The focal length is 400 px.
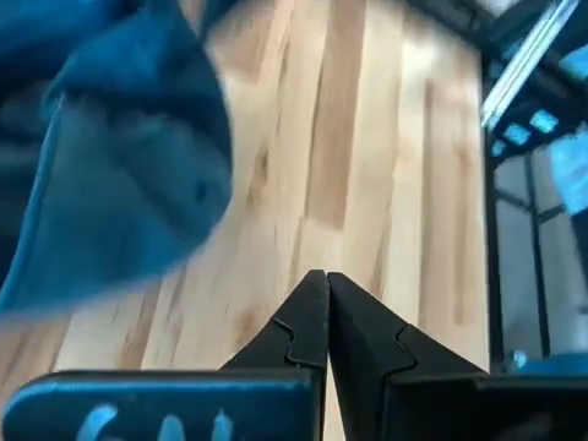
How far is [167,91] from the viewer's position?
250mm

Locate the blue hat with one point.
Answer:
(86, 159)

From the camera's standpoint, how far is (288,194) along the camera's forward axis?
31.8cm

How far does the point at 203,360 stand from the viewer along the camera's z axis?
0.25 meters

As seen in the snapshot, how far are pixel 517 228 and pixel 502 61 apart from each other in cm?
178.1

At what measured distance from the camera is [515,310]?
1860mm

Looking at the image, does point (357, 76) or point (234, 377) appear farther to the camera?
point (357, 76)

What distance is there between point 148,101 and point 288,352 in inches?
8.89

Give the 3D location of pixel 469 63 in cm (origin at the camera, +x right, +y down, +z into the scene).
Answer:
(22.8, -20.4, 51.0)

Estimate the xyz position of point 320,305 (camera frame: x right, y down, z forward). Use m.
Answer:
(0.005, 0.018, 0.082)

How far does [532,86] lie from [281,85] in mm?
422

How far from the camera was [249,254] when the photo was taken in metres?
0.29

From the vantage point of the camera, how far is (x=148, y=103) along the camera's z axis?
24.8cm

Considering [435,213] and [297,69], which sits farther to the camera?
[435,213]

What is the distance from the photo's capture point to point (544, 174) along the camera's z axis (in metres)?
2.33

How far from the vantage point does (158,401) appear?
3.4 cm

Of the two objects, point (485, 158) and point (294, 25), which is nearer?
point (294, 25)

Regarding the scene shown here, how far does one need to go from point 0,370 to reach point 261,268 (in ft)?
0.52
